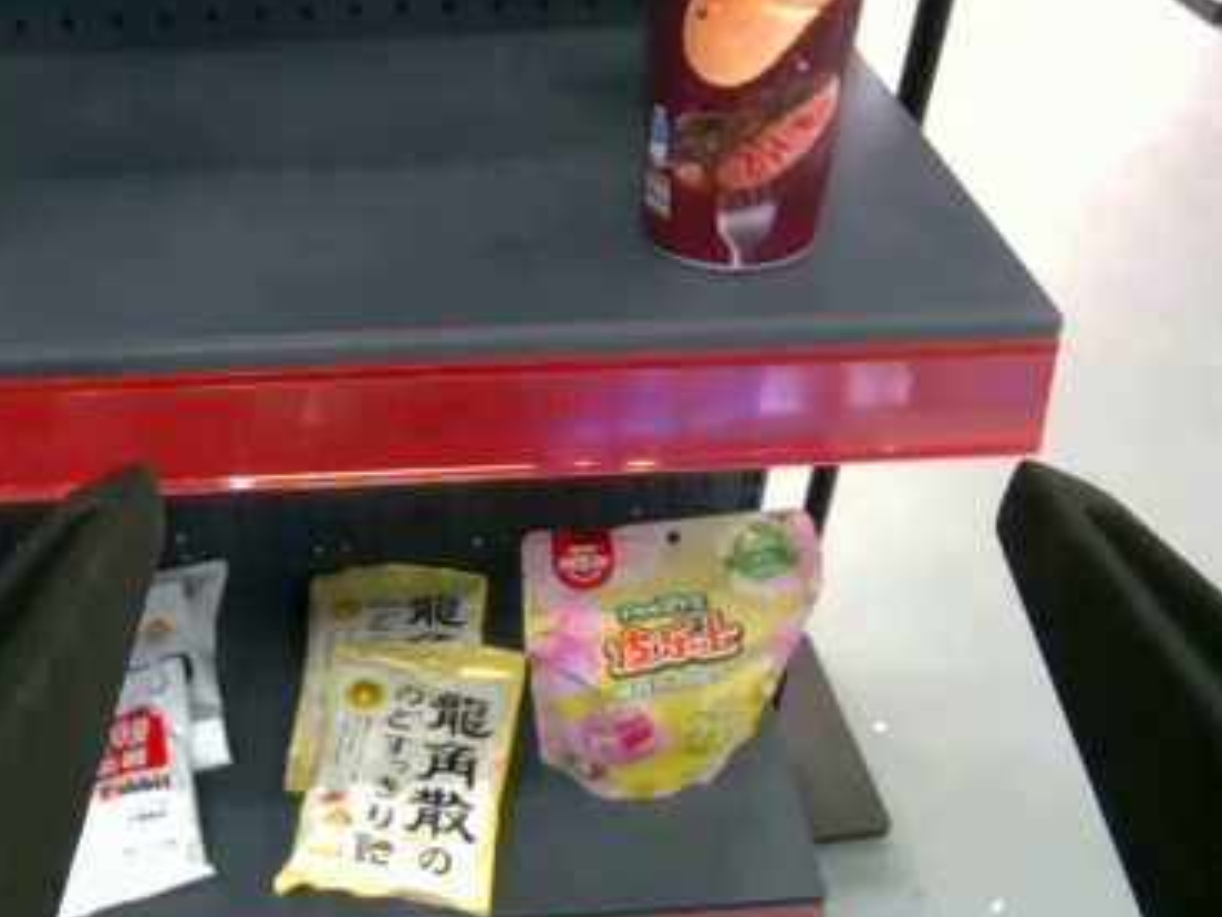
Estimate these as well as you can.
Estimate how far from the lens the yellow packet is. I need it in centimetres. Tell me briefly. The depth is 73.1 cm.
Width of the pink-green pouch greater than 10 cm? yes
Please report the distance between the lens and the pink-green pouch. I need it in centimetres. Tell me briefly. 67.6 cm, roughly.
